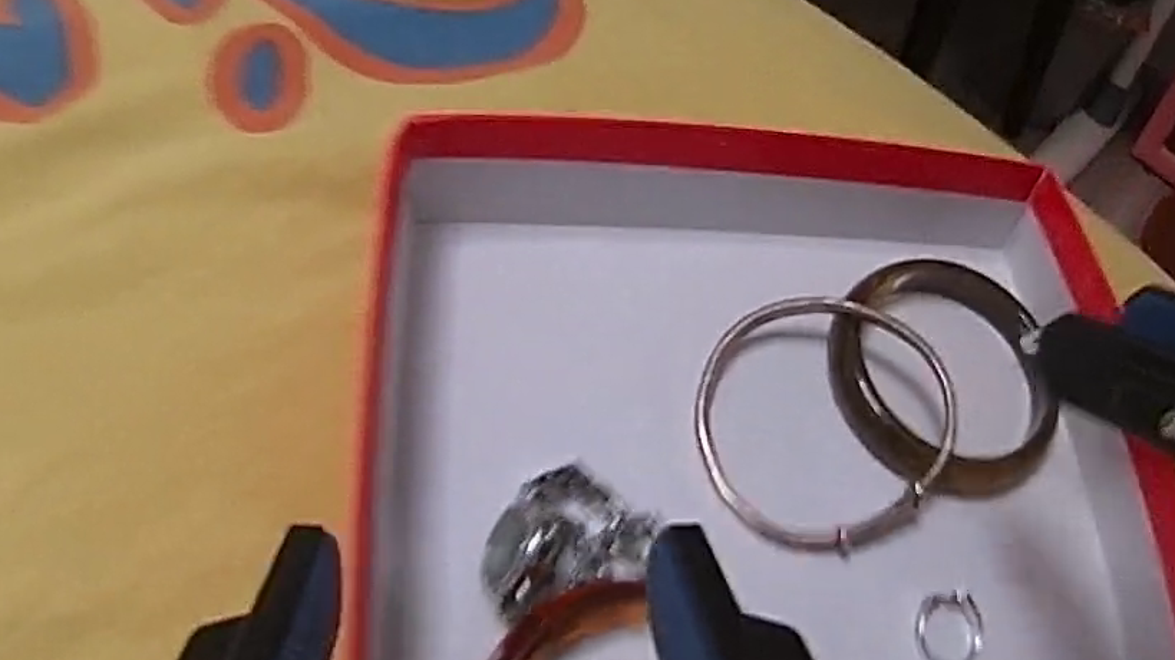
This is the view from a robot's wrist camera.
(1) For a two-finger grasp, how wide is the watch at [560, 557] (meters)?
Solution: 0.037 m
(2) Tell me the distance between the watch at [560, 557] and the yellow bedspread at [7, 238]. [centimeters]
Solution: 18.3 cm
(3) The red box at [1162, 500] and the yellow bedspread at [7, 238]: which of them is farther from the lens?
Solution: the yellow bedspread
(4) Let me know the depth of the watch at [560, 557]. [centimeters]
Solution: 18.9 cm
